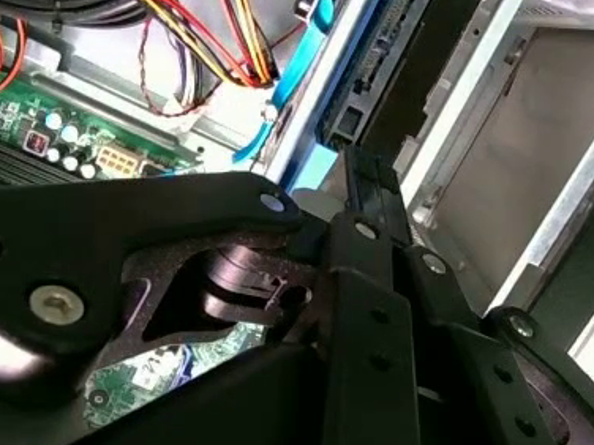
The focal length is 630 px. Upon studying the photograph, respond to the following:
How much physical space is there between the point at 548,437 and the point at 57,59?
297 millimetres

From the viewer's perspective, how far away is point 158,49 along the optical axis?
1.050 feet

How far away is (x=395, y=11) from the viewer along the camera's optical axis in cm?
17.7

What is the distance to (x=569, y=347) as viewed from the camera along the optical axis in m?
0.18

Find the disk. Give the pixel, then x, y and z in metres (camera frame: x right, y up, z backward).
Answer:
[390, 14], at (0.027, 0.059, -0.177)

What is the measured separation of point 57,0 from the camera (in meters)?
0.26

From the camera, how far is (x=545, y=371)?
11.0 cm

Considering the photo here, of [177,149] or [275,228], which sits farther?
[177,149]

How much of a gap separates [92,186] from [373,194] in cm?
7.3

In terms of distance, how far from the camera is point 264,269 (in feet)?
0.36

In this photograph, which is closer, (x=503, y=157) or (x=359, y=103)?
(x=359, y=103)

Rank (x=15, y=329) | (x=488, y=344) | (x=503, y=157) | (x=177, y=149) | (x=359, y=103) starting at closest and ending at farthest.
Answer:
(x=15, y=329) < (x=488, y=344) < (x=359, y=103) < (x=503, y=157) < (x=177, y=149)

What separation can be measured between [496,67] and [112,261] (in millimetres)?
290

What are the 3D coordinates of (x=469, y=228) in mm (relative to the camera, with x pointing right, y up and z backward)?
(80, -3, -285)

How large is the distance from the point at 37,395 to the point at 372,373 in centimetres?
4.0

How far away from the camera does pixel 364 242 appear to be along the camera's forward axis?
0.12m

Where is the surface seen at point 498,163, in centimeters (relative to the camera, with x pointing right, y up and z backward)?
(9.3, 2.7, -28.6)

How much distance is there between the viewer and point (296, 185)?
0.19 metres
